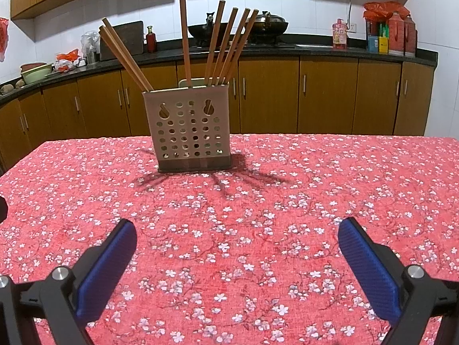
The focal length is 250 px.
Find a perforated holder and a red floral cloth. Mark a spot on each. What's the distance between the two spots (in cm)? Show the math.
Perforated holder: at (189, 121), depth ≈ 37.3 cm
Red floral cloth: at (238, 304), depth ≈ 19.4 cm
Gap across the image ≈ 20.3 cm
Depth gap = 37.3 - 19.4 = 17.9 cm
Total distance = √(gap across the image² + depth gap²) = √(20.3² + 17.9²) = 27.1 cm
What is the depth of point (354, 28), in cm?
179.3
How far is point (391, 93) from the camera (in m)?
1.489
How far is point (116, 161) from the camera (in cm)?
45.5
